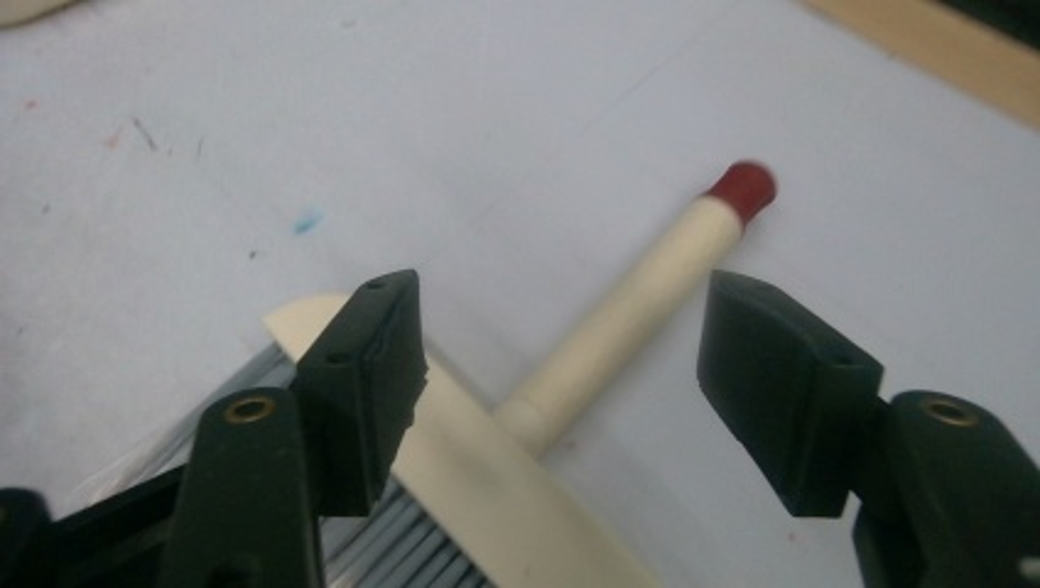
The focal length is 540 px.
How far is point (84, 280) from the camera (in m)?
0.193
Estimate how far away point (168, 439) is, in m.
0.170
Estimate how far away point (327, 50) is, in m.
0.252
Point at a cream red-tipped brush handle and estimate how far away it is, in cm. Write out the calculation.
Pixel: (626, 317)
Endpoints: (617, 281), (662, 323)
Apparent size = √((662 − 617)² + (323 − 281)²) = 62 px
True size ≈ 2.1 cm
Distance from the camera = focal length × true size / apparent size = 540 × 2.1 / 62 = 18.3 cm
